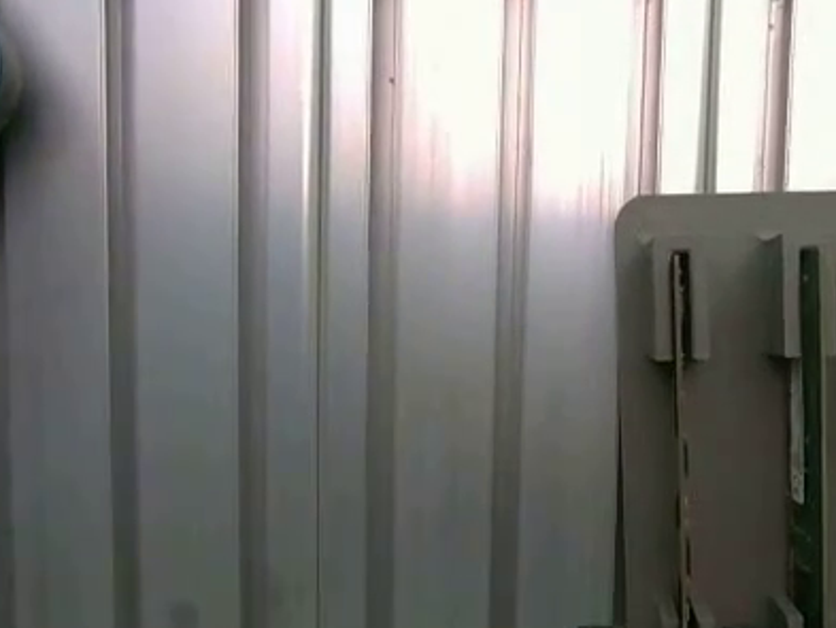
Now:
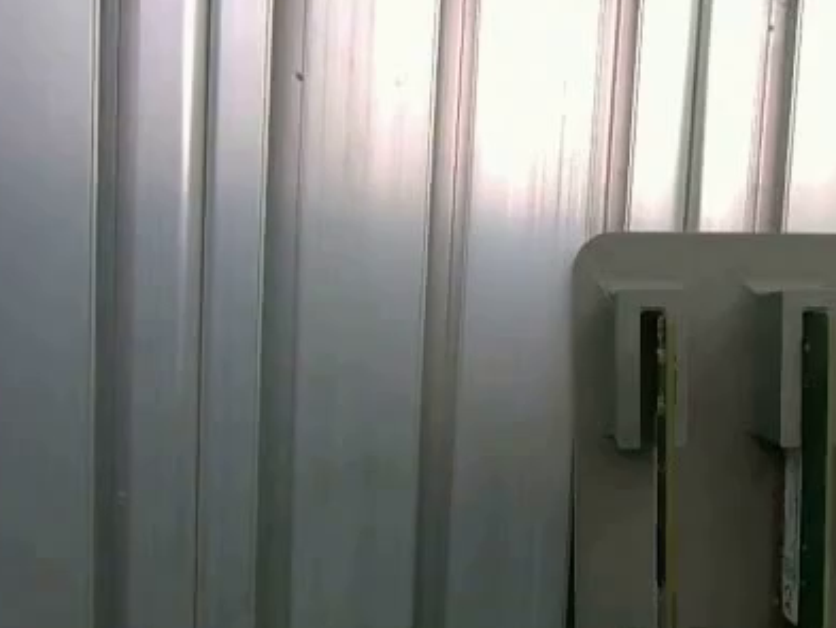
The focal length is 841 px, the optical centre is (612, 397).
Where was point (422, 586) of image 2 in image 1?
[500, 487]
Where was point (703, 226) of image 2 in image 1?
[719, 189]
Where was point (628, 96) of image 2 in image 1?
[656, 87]
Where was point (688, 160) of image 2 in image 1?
[705, 136]
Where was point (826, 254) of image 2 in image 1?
[820, 208]
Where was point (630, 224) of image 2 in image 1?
[660, 190]
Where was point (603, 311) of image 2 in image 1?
[641, 258]
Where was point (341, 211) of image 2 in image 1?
[429, 187]
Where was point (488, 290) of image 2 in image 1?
[547, 246]
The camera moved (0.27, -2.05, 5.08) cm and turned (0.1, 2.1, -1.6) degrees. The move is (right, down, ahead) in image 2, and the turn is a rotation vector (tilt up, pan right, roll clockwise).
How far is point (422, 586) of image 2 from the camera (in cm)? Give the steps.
Same point in image 1: (500, 487)
Lens distortion: small
With the camera's turn undone = (500, 487) rotated by (-0.1, -2.1, 1.6) degrees = (466, 485)
Disparity in y = 485 − 586 = -101 px
Pixels from centre = 485 − 397 = 88 px
Depth = (focal length × move down − pixels from centre × move ahead) ÷ disparity = (841 × (-2.05) − 88 × 5.08) ÷ (-101) = (-1724.05 − 447.04) ÷ (-101) = -2171.09 ÷ (-101) = 21.5 cm
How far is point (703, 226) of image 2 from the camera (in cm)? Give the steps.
Same point in image 1: (719, 189)
Lens distortion: small
With the camera's turn undone = (719, 189) rotated by (-0.1, -2.1, 1.6) degrees = (693, 194)
Disparity in y = 194 − 226 = -32 px
Pixels from centre = 194 − 397 = -203 px
Depth = (focal length × move down − pixels from centre × move ahead) ÷ disparity = (841 × (-2.05) − (-203) × 5.08) ÷ (-32) = (-1724.05 − (-1031.24)) ÷ (-32) = -692.81 ÷ (-32) = 21.7 cm
